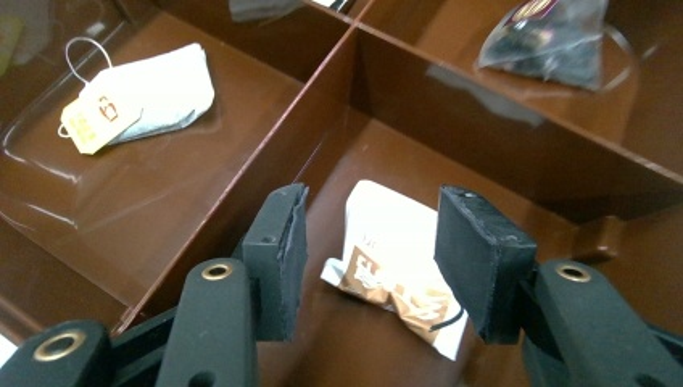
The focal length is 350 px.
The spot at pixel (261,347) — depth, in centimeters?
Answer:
Roughly 13.0 centimeters
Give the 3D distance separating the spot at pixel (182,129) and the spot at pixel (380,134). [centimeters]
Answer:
Roughly 9.0 centimeters
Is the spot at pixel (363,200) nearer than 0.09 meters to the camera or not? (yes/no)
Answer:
No
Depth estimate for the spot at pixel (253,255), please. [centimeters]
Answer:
Roughly 6.8 centimeters
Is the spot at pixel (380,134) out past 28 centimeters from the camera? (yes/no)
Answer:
No
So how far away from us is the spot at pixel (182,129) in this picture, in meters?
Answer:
Roughly 0.158 meters
